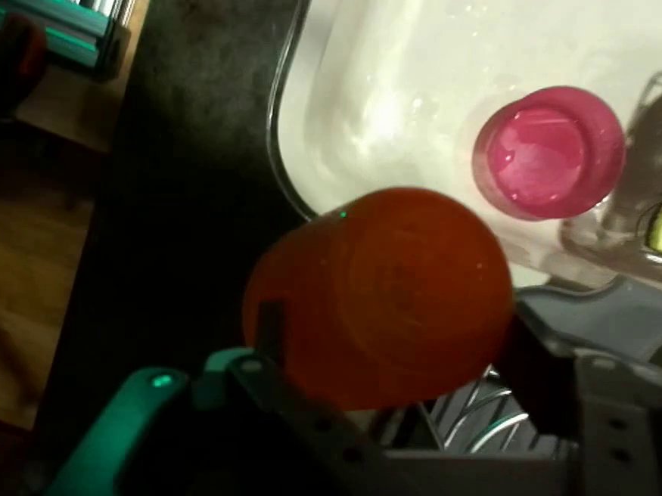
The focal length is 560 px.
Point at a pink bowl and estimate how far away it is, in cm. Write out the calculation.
Position in the image: (549, 146)
Edges: (521, 100), (578, 214)
Size in the image = sqrt((578 - 521)^2 + (214 - 100)^2) = 127 px
True size ≈ 12.1 cm
Depth = focal length * true size / size in the image = 560 * 12.1 / 127 = 53.4 cm
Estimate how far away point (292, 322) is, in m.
0.15
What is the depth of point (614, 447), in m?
0.09
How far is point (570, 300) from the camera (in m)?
0.33
